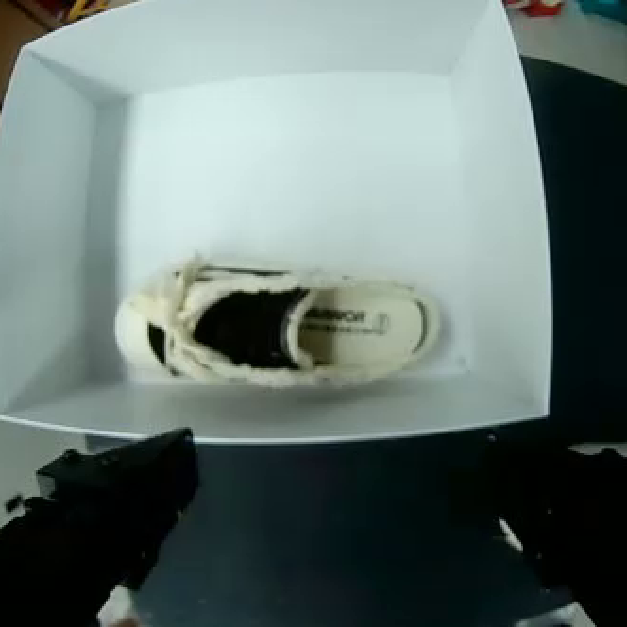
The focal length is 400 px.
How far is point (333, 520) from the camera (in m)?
0.346
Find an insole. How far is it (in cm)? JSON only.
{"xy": [354, 325], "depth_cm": 31.3}
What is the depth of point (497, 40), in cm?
22.2
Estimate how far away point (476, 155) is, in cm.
29.8
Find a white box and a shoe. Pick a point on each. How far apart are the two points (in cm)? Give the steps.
White box: pixel (333, 121), depth ≈ 33.9 cm
Shoe: pixel (240, 325), depth ≈ 28.4 cm
Offset across the image ≈ 19.2 cm
Depth offset = 33.9 − 28.4 = 5.5 cm
Total distance = √(offset across the image² + depth offset²) = √(19.2² + 5.5²) = 20.0 cm
